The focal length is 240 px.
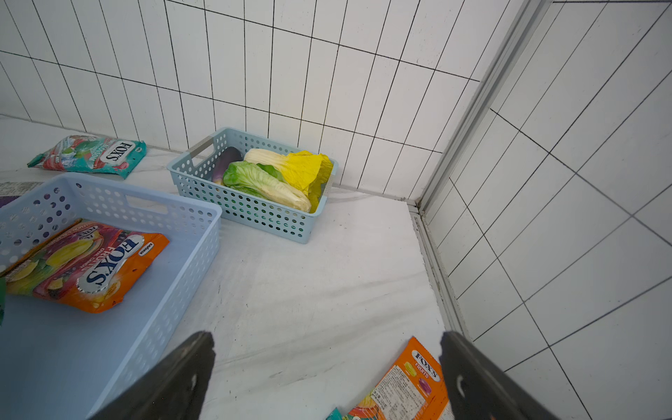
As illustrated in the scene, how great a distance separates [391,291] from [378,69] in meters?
0.419

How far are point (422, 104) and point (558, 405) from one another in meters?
0.511

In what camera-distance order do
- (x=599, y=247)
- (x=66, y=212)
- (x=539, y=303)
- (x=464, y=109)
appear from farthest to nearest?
(x=464, y=109) > (x=66, y=212) > (x=539, y=303) > (x=599, y=247)

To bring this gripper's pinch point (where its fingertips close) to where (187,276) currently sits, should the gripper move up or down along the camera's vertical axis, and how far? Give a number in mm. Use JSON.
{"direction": "down", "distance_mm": 30}

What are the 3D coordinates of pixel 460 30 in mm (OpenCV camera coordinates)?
(251, -313, 439)

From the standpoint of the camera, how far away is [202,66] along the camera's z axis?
519mm

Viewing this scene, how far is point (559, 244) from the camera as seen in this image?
0.320 metres

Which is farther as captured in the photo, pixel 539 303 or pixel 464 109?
pixel 464 109

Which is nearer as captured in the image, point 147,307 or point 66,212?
point 147,307

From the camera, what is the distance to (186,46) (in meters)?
0.496

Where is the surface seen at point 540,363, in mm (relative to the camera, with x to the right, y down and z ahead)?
(294, 197, 323)

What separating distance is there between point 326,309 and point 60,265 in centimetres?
37.4

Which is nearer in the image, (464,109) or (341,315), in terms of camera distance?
(341,315)

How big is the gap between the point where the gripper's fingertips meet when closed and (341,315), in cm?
30.7

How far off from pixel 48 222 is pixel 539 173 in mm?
750

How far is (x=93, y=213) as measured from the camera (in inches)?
15.43

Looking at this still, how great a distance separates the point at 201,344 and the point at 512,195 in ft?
1.614

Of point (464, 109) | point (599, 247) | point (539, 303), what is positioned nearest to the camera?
point (599, 247)

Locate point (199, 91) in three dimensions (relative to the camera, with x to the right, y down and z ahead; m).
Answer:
(-0.298, -0.260, 0.551)

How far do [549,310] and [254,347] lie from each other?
16.02 inches

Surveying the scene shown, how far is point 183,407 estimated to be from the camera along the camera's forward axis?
7.9cm

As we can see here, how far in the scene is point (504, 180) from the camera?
16.83 inches

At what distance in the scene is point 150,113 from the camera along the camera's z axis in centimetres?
58.8

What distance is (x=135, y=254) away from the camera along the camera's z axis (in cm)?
35.0

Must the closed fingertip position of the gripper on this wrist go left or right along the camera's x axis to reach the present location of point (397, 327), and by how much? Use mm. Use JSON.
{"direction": "right", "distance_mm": 116}

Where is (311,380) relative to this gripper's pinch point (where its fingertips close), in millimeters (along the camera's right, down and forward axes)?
(-20, 158, 213)

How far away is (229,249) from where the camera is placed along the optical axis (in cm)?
42.5
